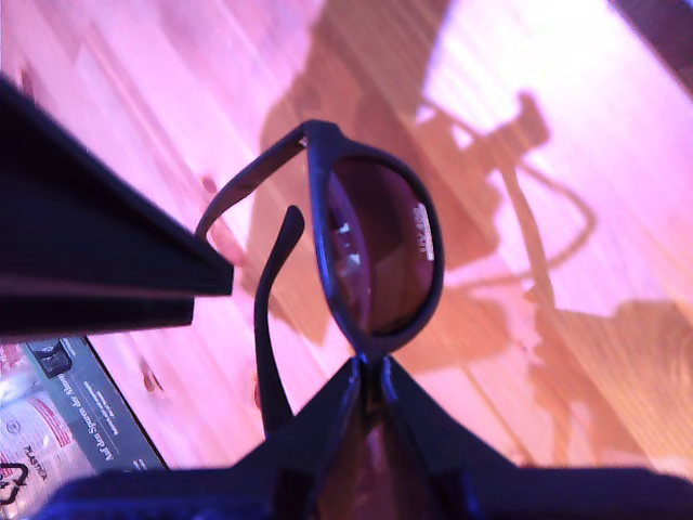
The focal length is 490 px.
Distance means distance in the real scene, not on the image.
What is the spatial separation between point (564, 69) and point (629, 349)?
111mm

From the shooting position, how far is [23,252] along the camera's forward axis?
0.103 m

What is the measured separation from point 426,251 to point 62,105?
14.98 inches

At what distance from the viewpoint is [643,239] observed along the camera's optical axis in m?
0.182

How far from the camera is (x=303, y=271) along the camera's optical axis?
0.290 metres

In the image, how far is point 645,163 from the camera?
17.5 cm

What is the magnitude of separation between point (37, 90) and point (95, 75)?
0.098 m

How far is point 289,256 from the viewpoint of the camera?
290 millimetres

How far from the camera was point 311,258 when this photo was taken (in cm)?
28.3

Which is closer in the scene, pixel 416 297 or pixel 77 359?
pixel 416 297

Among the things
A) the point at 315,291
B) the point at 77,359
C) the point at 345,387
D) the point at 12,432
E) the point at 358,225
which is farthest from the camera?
the point at 77,359

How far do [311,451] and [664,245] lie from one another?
6.19 inches

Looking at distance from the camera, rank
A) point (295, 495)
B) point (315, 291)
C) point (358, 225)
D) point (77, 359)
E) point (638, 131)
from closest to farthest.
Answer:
point (295, 495), point (358, 225), point (638, 131), point (315, 291), point (77, 359)

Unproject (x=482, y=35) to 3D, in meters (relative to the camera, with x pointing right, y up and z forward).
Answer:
(0.051, 0.091, 0.194)

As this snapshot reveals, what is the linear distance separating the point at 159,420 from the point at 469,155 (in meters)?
0.388

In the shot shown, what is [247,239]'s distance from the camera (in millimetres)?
311

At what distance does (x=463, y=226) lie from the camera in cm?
22.2

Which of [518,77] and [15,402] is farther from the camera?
[15,402]

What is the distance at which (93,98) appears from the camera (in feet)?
1.206

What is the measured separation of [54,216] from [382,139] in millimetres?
154

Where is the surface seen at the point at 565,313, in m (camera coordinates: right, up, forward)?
(0.089, -0.020, 0.206)

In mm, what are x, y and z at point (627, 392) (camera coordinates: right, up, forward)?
(112, -52, 201)
